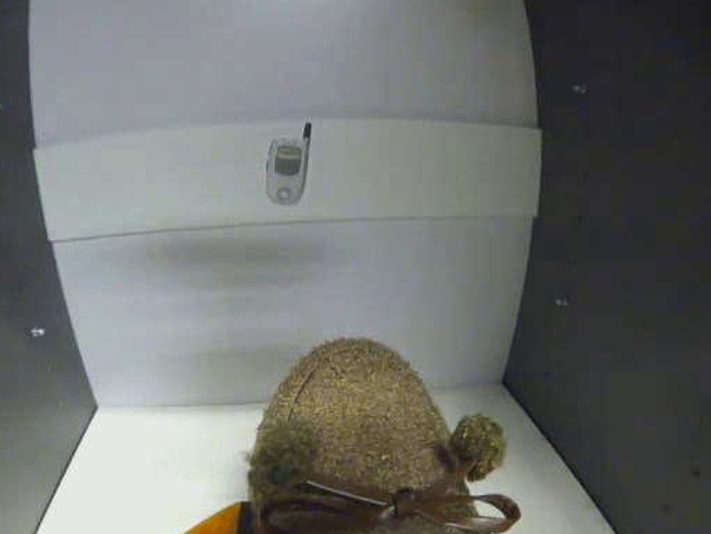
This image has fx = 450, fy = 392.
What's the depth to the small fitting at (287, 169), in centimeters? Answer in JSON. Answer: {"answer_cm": 26.9}
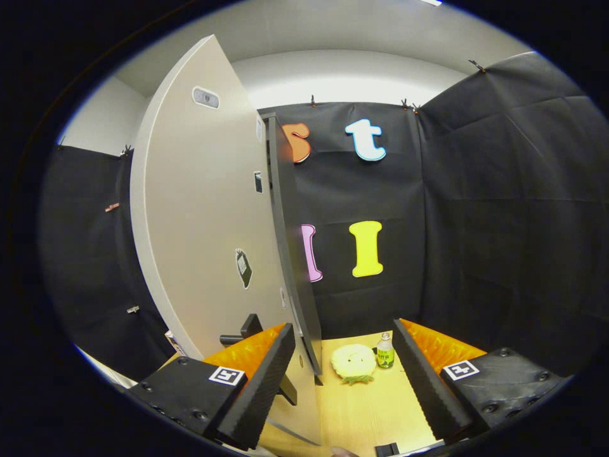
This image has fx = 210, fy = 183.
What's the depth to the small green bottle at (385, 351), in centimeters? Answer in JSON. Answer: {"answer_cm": 56.3}
